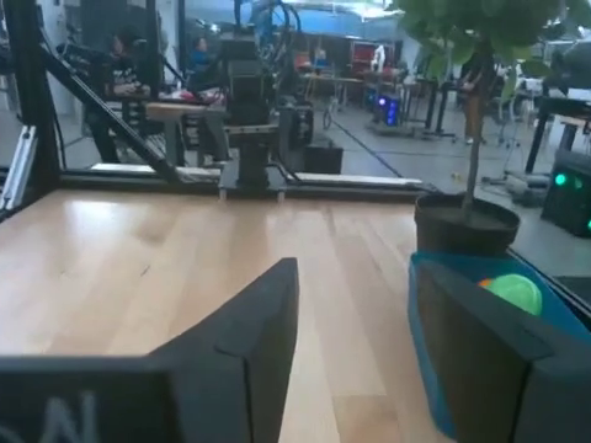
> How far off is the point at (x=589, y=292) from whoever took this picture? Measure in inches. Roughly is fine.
91
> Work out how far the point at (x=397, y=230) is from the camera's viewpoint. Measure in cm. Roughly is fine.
66
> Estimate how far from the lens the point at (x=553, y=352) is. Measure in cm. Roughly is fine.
6
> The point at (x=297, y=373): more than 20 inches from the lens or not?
No.
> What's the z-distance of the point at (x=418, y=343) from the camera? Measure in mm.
370
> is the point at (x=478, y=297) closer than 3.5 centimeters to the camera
No.
